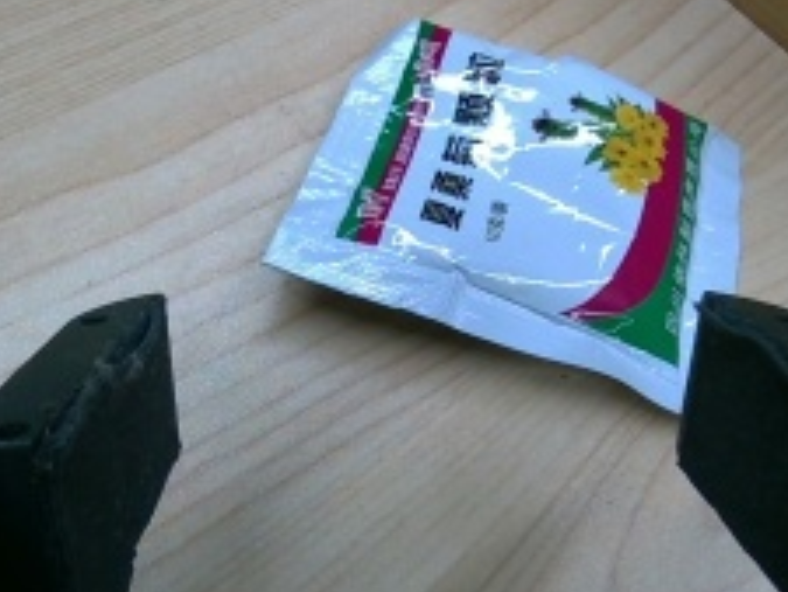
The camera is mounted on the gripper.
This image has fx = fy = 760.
[request] Can I get the width of the packet in cm?
[reply] 8.0 centimetres
[request] Tell me how far into the scene the packet sits, measured from the camera. (in cm)
[reply] 13.6 centimetres
